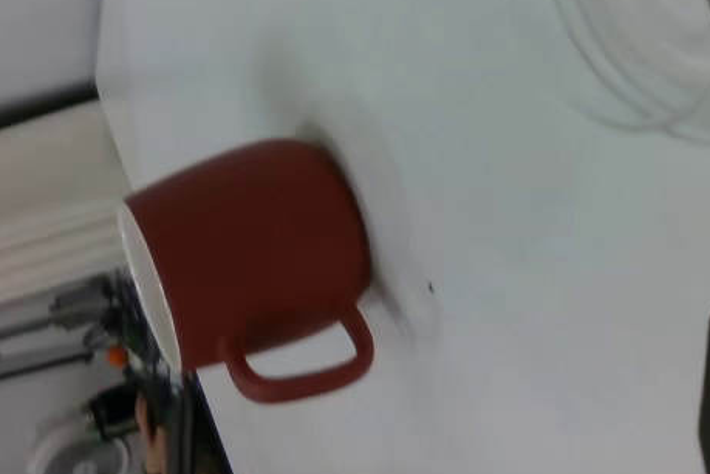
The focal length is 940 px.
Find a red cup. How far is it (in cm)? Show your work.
Position in the image: (246, 248)
Edges: (217, 157), (297, 398)
Span in the image = sqrt((297 - 217)^2 + (398 - 157)^2) = 254 px
True span: about 10.9 cm
Depth = focal length * true span / span in the image = 940 * 10.9 / 254 = 40.3 cm
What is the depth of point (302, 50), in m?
0.41
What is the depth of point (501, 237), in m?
0.31
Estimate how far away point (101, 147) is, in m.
0.99
